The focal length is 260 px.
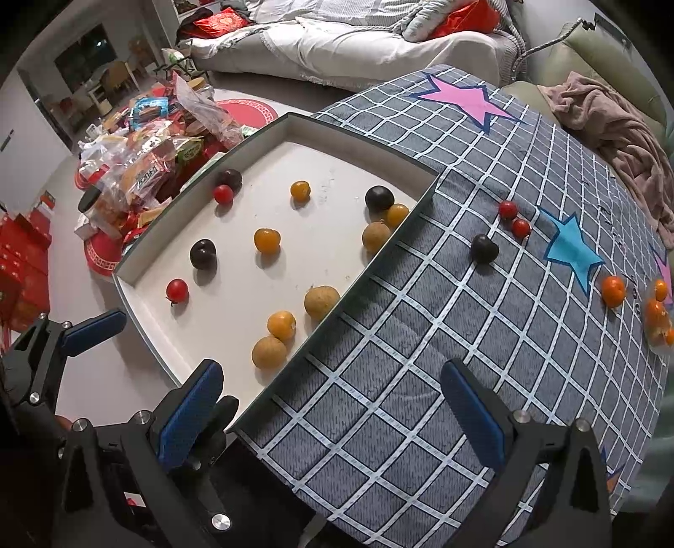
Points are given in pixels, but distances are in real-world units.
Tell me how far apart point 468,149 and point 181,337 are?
0.400m

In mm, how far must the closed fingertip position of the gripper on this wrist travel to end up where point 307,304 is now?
69

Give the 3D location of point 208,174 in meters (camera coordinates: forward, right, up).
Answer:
(0.243, -0.134, 0.124)

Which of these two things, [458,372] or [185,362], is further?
[185,362]

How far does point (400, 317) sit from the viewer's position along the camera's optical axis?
201mm

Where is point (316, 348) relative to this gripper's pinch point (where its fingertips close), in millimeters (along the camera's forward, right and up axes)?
(67, -12, -11)

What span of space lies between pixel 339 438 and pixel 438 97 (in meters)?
0.506

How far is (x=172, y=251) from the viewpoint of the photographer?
23.9 centimetres

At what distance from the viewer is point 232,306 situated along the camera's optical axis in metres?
0.212

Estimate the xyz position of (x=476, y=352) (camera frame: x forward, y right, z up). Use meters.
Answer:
(0.184, 0.119, -0.054)

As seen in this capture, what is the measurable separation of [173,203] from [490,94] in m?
0.606

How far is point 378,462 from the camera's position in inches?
6.26

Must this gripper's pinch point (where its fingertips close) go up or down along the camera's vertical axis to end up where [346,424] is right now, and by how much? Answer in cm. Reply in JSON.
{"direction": "down", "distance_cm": 6.4}

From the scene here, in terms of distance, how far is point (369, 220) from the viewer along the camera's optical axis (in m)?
0.236

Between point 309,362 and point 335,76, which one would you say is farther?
point 335,76

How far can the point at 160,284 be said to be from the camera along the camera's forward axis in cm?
22.5

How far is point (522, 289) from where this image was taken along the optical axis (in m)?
0.200

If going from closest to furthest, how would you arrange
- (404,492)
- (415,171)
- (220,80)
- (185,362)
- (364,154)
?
(404,492), (185,362), (415,171), (364,154), (220,80)

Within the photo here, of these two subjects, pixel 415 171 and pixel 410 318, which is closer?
pixel 410 318

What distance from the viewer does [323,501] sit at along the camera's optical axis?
0.485 feet

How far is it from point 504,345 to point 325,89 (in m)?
1.608

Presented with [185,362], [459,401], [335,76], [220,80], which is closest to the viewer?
[459,401]

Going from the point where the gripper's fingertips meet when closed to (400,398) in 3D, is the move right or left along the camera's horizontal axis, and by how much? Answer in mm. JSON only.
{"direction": "right", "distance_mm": 51}

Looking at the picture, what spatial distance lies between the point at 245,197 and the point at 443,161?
0.774 ft

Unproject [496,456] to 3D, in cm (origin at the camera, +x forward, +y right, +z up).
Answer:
(5.3, 5.0, -5.1)

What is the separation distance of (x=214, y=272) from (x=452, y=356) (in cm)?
22.0

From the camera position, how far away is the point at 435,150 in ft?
0.906
